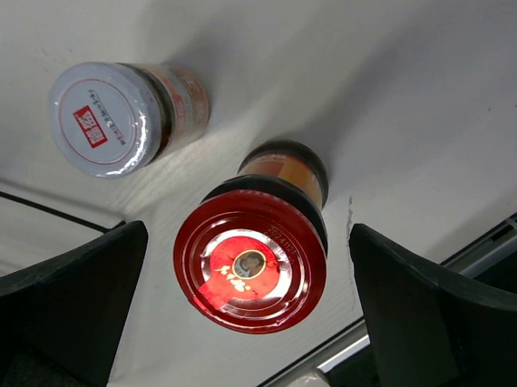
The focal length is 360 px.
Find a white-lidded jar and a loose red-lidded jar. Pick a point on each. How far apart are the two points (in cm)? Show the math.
White-lidded jar: at (105, 117), depth: about 18.4 cm
Loose red-lidded jar: at (250, 263), depth: about 14.7 cm
Difference in the image plane: about 10.2 cm
Depth difference = 18.4 - 14.7 = 3.7 cm
Total distance = sqrt(difference in the image plane^2 + depth difference^2) = sqrt(10.2^2 + 3.7^2) = 10.9 cm
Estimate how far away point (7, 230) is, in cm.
34.3
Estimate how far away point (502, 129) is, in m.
0.238
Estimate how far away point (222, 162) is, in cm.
28.2
